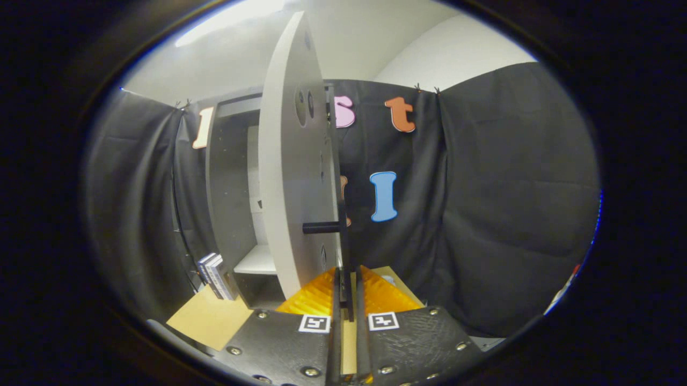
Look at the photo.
1. Locate the cabinet with one point.
(231,203)
